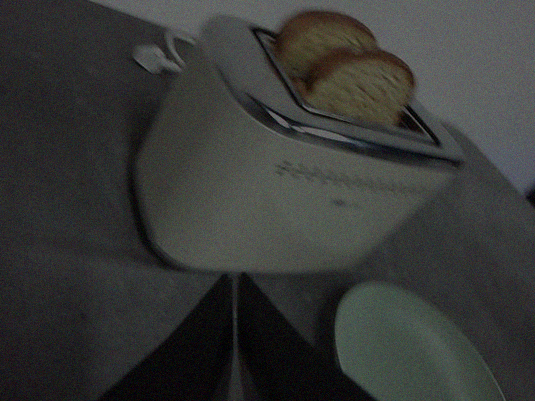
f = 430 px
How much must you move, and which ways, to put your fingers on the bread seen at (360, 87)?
94 millimetres right / 21 millimetres up / 233 millimetres forward
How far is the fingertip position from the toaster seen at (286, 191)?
197 millimetres
